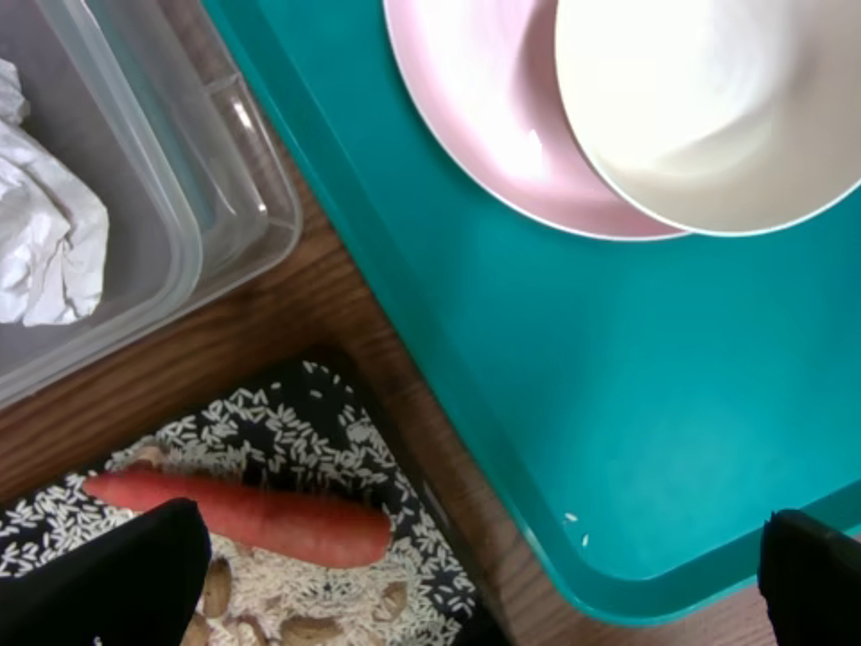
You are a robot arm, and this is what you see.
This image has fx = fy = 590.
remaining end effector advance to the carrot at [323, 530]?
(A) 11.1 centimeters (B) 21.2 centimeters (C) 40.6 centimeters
(A)
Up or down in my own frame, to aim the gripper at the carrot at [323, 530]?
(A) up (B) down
(B)
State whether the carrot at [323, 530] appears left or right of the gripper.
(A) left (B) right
(A)
